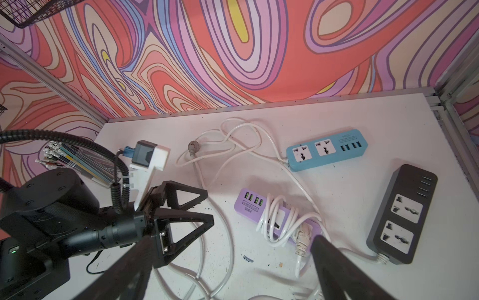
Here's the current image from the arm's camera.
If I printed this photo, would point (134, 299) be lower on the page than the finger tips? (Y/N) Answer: Y
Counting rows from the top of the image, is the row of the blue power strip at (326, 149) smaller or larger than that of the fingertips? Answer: smaller
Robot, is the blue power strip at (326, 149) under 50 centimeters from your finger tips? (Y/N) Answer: Y
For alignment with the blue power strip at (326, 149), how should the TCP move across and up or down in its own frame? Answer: right by 21.3 centimeters and down by 8.0 centimeters
